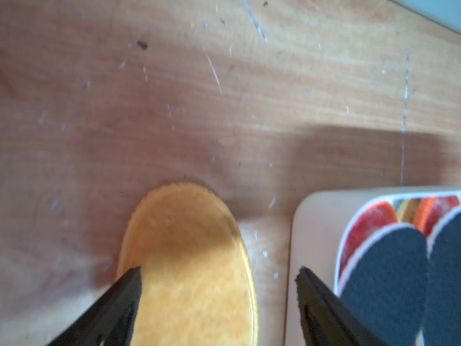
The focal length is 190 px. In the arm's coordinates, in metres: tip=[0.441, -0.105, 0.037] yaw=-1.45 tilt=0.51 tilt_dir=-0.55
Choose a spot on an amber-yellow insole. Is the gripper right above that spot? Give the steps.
Amber-yellow insole: at (183, 242)
Where the gripper would land: (211, 268)
Error right in the picture ≈ -0.014 m
Error up in the picture ≈ 0.014 m
Picture right, in the arm's axes = (cos(yaw), sin(yaw)) = (cos(-1.45), sin(-1.45)) = (0.121, -0.993)
Picture up, in the arm's axes = (-sin(yaw), cos(yaw)) = (0.993, 0.121)
Move = error right × picture right + error up × picture up = -0.014 × (0.121, -0.993) + 0.014 × (0.993, 0.121) = (0.012, 0.016) m
New position = tip + move = (0.441, -0.105) + (0.012, 0.016) = (0.453, -0.089) m
Distance to move = √(0.012² + 0.016²) = 0.02000 m
Lined up (within 0.02 m)? 0.02000 ≥ 0.02, so no
